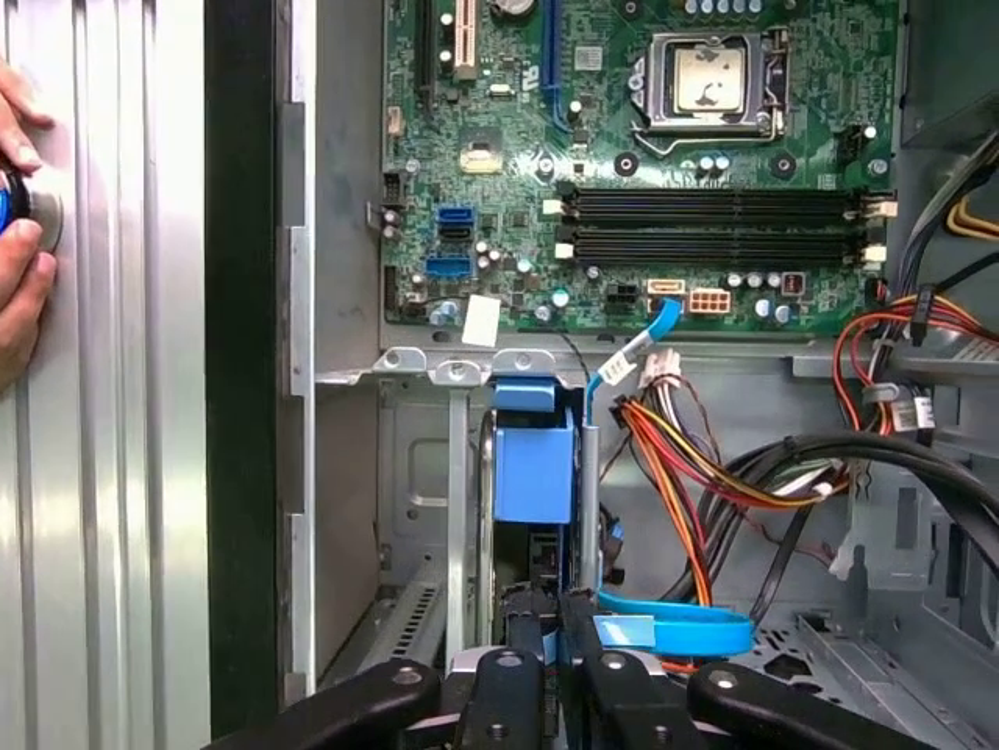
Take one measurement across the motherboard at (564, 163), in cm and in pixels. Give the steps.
Actual span: about 24.9 cm
Opposite edges: (385, 161), (891, 168)
Span in the image = sqrt((891 - 385)^2 + (168 - 161)^2) = 506 px
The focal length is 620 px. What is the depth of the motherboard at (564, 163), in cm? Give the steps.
Depth = focal length * actual span / span in the image = 620 * 24.9 / 506 = 30.5 cm
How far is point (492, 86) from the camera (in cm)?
30.7
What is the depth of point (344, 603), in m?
0.26
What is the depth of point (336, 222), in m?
0.26
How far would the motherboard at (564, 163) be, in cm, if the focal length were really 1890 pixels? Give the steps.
Depth = focal length * actual span / span in the image = 1890 * 24.9 / 506 = 93.0 cm
